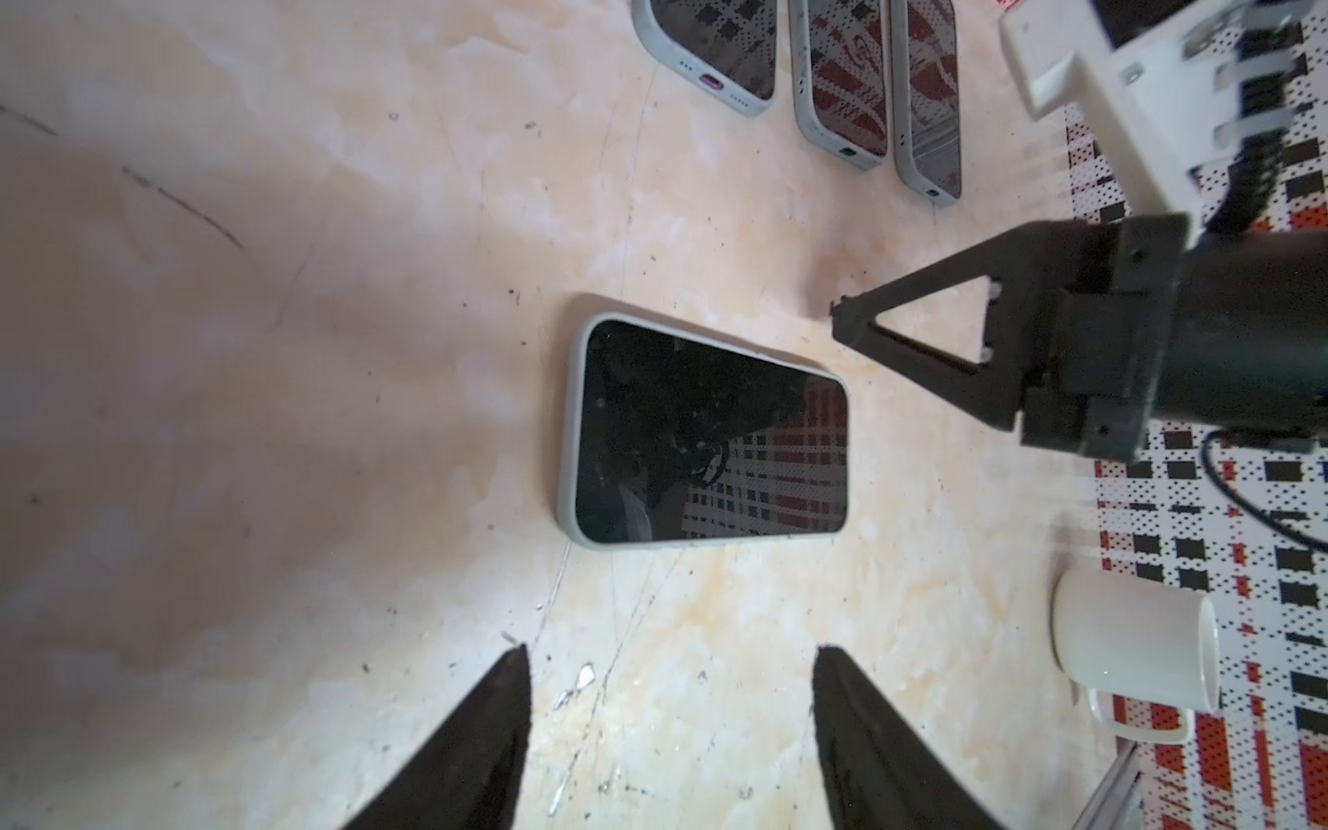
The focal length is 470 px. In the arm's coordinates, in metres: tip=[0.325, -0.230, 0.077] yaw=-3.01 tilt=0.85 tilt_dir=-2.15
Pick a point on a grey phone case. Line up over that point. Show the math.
Grey phone case: at (571, 445)
Where the gripper would land: (542, 608)
Gap right in the image ≈ 0.004 m
Gap up in the image ≈ 0.048 m
Image right, in the arm's axes = (cos(yaw), sin(yaw)) = (cos(-3.01), sin(-3.01)) = (-0.991, -0.131)
Image up, in the arm's axes = (-sin(yaw), cos(yaw)) = (0.131, -0.991)
Move = gap right × image right + gap up × image up = 0.004 × (-0.991, -0.131) + 0.048 × (0.131, -0.991) = (0.002, -0.048) m
Goal = tip + move = (0.325, -0.230) + (0.002, -0.048) = (0.327, -0.278) m
Length of the move = √(0.002² + (-0.048)²) = 0.048 m
Lined up already (within 0.02 m)? 0.048 ≥ 0.02, so no
